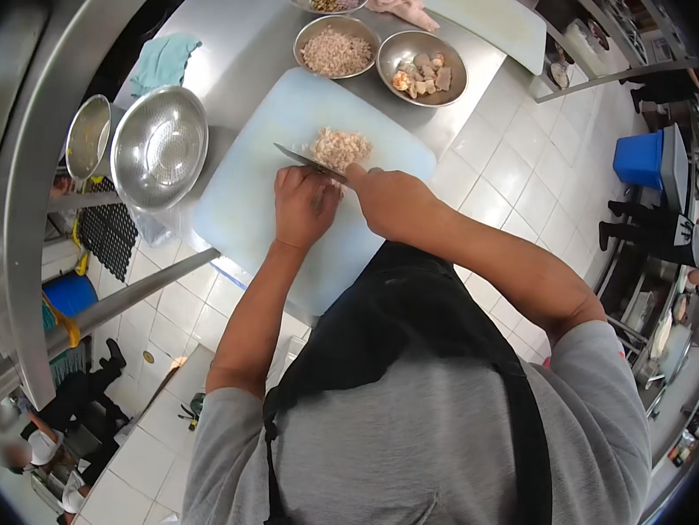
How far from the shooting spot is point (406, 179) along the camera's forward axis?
1.056 ft

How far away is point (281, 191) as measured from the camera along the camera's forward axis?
1.343ft

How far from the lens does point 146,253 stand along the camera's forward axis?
1.29 metres

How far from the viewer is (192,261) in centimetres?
41.8

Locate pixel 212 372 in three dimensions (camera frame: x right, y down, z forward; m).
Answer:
(-0.190, 0.156, 0.319)

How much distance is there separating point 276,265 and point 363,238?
0.17 meters

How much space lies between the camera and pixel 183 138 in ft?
1.38

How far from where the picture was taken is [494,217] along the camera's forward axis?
4.398ft

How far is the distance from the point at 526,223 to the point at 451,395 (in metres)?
1.59

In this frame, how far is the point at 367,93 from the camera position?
455 mm

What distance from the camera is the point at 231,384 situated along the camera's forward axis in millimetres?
308

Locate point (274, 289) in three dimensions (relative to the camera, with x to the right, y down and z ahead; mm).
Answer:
(-115, 42, 401)

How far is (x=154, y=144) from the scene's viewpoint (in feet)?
1.37

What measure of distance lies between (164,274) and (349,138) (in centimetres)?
38.1

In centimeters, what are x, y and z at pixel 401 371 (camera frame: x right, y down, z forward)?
(4.6, 9.5, 21.9)
